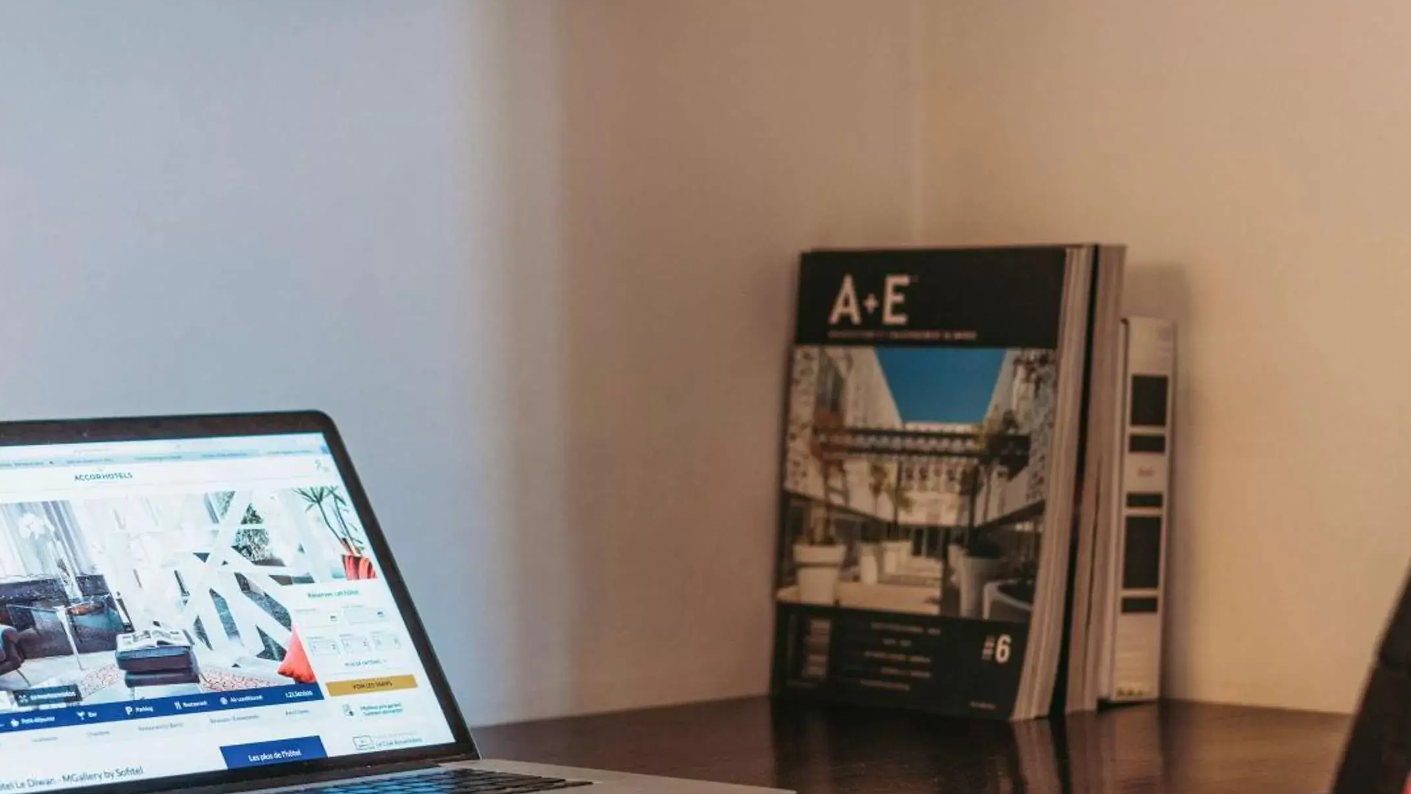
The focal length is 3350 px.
**For a two-finger grasp, how wide is the magazine cover seen at column 923, row 476? I need it in meters. Tell me briefly.**
My estimate is 0.18 m.

**Can you estimate how long the magazine cover seen at column 923, row 476 is? I need it in meters. Tell me briefly.**
Looks like 0.29 m.

**Tell me the distance between the camera and the laptop seen at column 190, row 650. I need it in meters. Tell me briefly.**
It's about 1.81 m away.

